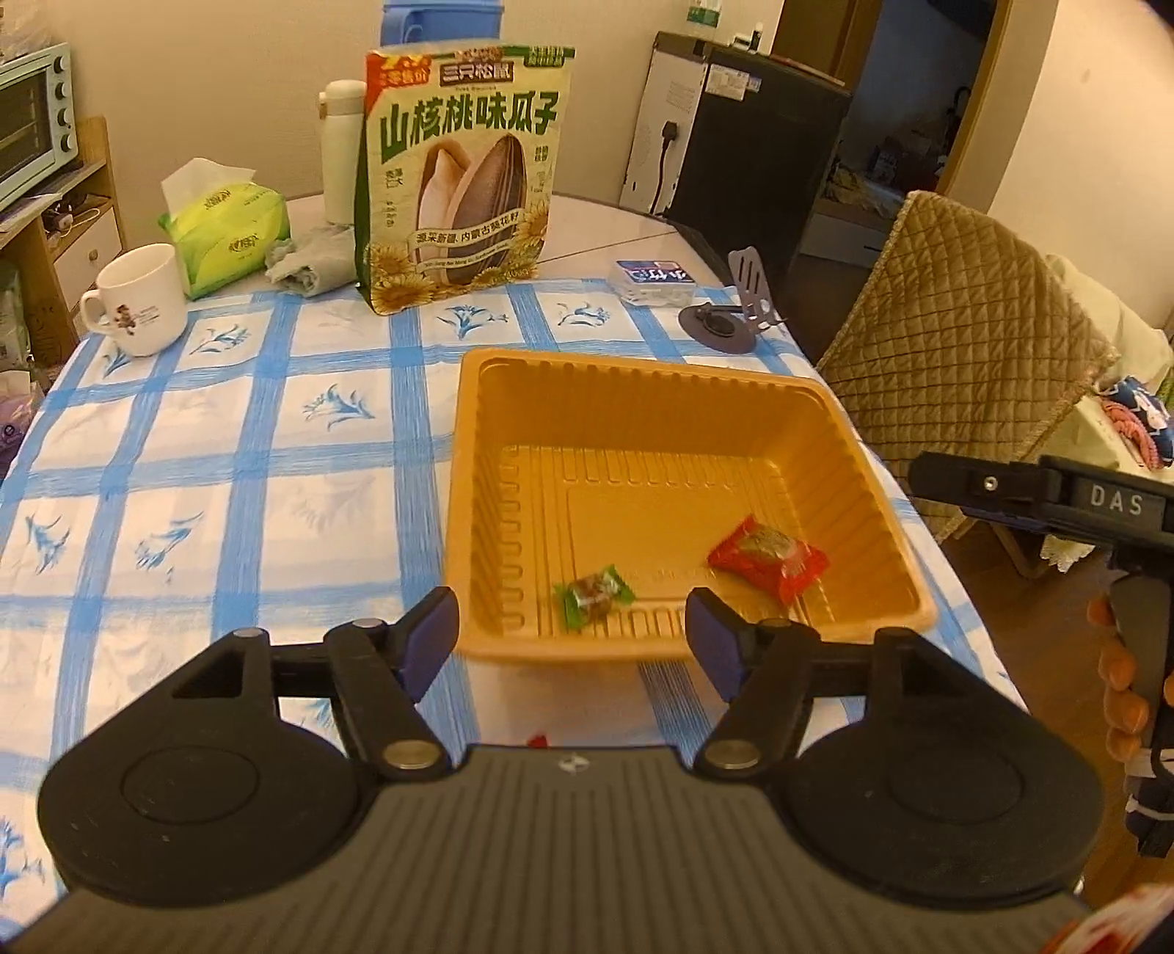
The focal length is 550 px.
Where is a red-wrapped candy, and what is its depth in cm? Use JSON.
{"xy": [769, 556], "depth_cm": 31.5}
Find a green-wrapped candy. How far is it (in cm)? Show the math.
Pixel: (593, 593)
Opposite edges: (560, 612), (627, 585)
Span in the image = sqrt((627 - 560)^2 + (612 - 585)^2) = 72 px
Physical span ≈ 4.1 cm
Depth = focal length * physical span / span in the image = 550 * 4.1 / 72 = 31.3 cm
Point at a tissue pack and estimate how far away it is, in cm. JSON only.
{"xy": [224, 235], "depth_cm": 45.0}
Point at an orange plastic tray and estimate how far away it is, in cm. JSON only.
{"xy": [661, 390], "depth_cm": 37.9}
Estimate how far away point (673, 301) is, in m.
0.568
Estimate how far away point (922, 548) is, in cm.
38.7
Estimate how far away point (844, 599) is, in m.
0.325
